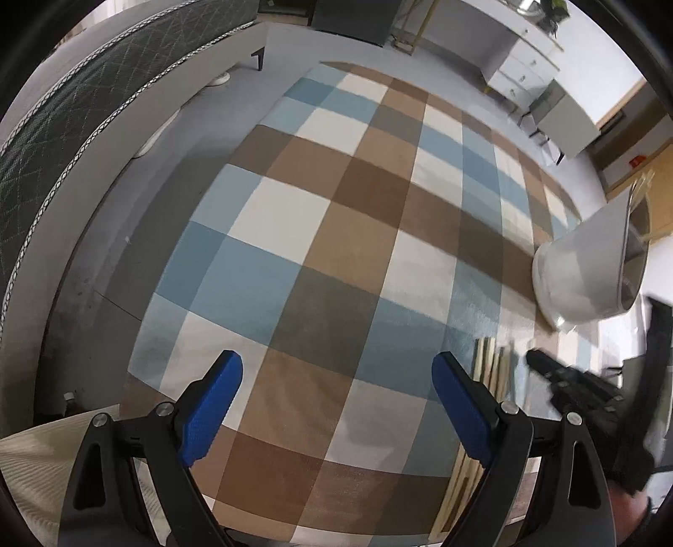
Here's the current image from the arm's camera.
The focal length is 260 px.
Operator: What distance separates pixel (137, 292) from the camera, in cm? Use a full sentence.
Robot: Pixel (137, 292) is at a depth of 45.4 centimeters.
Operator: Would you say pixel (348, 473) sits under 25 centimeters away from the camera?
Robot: Yes
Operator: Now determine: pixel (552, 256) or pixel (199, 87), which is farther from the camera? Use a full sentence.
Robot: In terms of distance to the camera, between pixel (552, 256) and pixel (199, 87) the larger belongs to pixel (199, 87).
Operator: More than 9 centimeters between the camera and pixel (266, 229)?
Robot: Yes
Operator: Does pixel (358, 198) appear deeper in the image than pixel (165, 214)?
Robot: No
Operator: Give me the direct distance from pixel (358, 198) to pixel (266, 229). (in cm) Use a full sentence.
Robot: distance from pixel (358, 198) to pixel (266, 229) is roughly 8.3 centimeters
